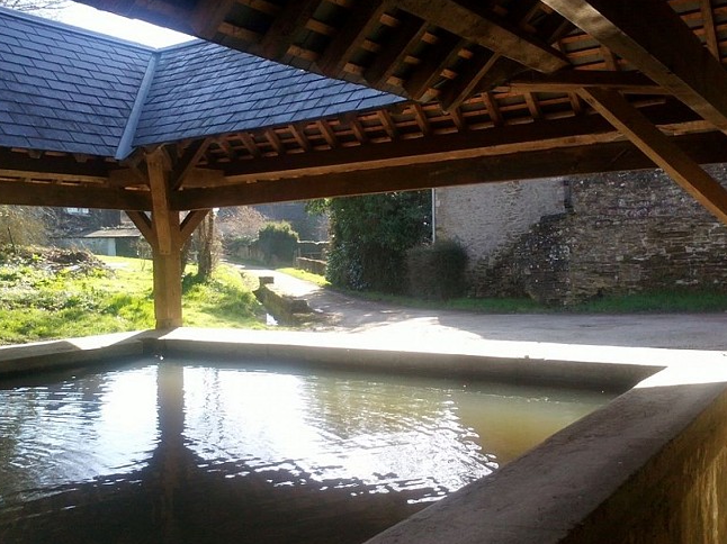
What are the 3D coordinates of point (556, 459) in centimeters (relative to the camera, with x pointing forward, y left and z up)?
(271, -72, -70)

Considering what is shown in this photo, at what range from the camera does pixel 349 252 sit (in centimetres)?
1844

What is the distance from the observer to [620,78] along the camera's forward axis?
3783 millimetres

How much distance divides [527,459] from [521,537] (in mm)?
959

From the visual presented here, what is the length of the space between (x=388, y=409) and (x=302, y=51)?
3156mm

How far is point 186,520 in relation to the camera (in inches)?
132

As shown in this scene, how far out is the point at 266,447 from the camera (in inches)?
174

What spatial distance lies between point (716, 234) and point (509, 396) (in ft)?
27.0

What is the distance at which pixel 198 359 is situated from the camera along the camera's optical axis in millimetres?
7565

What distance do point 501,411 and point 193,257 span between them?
1459cm

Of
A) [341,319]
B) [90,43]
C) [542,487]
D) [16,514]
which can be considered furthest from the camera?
[341,319]

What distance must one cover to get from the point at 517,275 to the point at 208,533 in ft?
39.4

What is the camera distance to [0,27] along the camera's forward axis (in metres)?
7.55

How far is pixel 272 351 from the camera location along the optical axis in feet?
23.3

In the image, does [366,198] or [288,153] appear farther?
[366,198]

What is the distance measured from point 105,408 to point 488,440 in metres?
3.01

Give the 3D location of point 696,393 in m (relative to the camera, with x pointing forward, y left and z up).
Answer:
(3.68, -1.69, -0.62)

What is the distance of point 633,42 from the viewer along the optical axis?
2061 mm

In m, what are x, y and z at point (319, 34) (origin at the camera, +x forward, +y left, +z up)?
(2.76, 0.17, 0.91)

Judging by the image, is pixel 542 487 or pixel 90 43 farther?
pixel 90 43

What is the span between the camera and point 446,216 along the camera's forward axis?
53.4 ft

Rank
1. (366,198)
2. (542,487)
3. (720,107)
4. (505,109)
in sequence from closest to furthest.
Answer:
(542,487), (720,107), (505,109), (366,198)

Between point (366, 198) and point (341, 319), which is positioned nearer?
point (341, 319)
